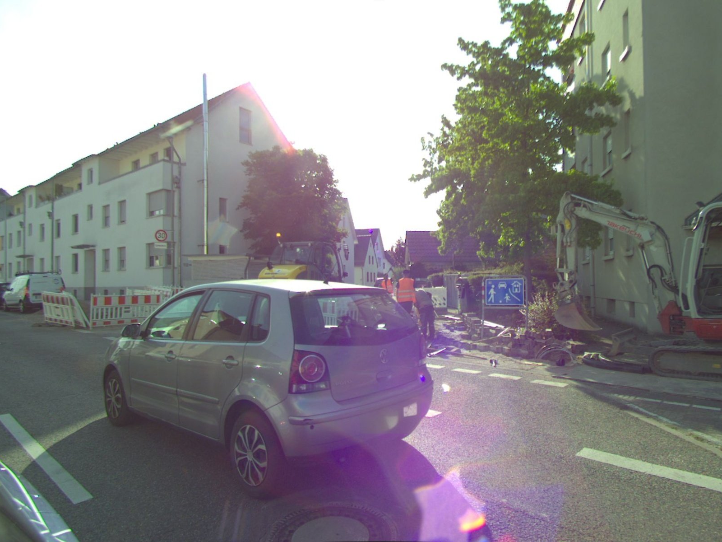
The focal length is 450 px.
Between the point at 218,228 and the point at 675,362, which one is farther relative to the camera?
the point at 218,228

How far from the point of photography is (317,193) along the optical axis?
27544 mm

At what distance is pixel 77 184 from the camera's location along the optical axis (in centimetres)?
3680

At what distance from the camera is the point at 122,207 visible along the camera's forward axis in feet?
93.2

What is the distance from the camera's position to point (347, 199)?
27.5m

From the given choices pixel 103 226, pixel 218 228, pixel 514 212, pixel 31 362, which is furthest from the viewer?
pixel 103 226

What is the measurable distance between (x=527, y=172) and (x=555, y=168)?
2.41ft

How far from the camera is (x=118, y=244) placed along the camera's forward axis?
2813 centimetres

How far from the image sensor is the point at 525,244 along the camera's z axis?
1429 cm

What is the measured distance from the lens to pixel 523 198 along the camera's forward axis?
1159cm

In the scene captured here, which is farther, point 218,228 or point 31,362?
point 218,228

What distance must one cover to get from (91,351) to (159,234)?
605 inches

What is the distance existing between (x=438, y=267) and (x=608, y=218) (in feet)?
70.0

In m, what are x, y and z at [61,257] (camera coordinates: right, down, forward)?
(-22.57, -1.00, 35.12)

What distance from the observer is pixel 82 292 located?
1261 inches

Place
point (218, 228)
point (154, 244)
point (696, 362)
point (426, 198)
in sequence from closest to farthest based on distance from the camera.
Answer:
1. point (696, 362)
2. point (426, 198)
3. point (154, 244)
4. point (218, 228)

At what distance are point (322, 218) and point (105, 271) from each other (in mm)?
14565

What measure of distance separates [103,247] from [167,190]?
27.7 ft

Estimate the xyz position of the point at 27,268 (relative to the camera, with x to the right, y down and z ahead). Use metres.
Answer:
(-29.28, -0.27, 41.09)

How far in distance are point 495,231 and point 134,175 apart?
84.2 ft

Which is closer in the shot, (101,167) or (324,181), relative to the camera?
(324,181)

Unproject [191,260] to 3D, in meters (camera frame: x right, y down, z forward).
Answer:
(-8.19, -0.49, 22.26)

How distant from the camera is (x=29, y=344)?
11837 millimetres
